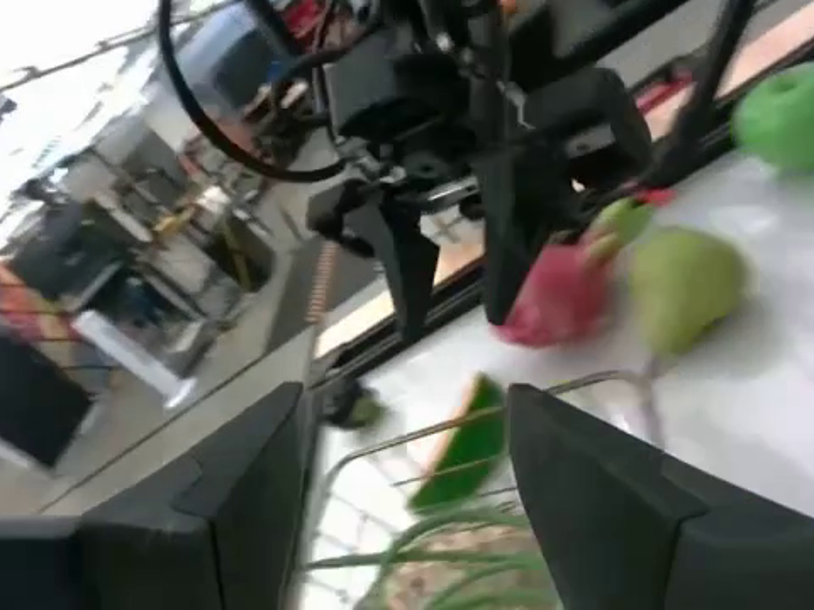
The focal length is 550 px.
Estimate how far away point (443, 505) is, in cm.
47.0
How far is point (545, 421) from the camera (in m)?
0.087
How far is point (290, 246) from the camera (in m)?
4.635
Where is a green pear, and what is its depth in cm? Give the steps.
Location: (685, 271)
Edges: (644, 241), (713, 322)
Size in the image = √((713 − 644)² + (322 − 241)²) = 106 px
Real size ≈ 7.5 cm
Distance = focal length × real size ÷ size in the image = 550 × 7.5 ÷ 106 = 38.9 cm
